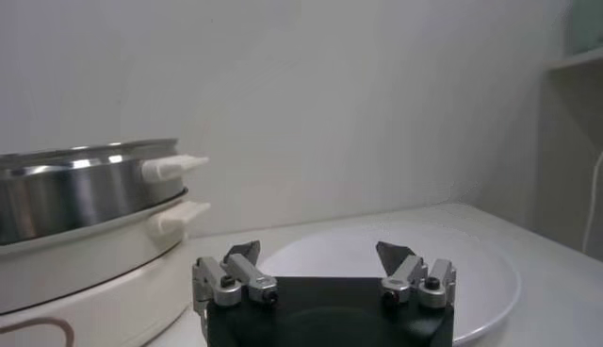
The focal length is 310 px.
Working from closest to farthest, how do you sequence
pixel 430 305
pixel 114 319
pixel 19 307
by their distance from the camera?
pixel 430 305, pixel 19 307, pixel 114 319

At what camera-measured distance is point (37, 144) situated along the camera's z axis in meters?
0.676

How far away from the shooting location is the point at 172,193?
0.371 m

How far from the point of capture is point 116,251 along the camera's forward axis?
302mm

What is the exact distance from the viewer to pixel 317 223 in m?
0.690

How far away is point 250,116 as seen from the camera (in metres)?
0.669

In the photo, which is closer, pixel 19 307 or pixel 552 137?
pixel 19 307

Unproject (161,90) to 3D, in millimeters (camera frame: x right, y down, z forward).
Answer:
(-304, -185, 660)

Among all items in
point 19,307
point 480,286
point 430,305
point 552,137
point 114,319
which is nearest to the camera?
point 430,305

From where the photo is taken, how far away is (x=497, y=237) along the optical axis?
486 millimetres

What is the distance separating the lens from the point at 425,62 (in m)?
0.656

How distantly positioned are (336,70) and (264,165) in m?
0.254

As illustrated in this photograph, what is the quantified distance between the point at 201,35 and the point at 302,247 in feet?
1.572

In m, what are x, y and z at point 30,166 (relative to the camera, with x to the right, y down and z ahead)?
(-0.228, -0.009, 0.257)

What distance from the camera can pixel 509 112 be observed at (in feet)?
2.218

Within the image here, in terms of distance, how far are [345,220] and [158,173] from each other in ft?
1.464

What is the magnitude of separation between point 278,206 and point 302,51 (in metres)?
0.334

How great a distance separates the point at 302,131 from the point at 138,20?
40.9cm

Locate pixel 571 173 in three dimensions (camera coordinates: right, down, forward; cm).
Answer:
(60.3, -0.9, 70.0)

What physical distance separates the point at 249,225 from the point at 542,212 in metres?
0.674

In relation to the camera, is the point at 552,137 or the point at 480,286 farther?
the point at 552,137

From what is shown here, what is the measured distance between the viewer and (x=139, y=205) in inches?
12.56

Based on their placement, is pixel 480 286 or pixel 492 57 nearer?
pixel 480 286
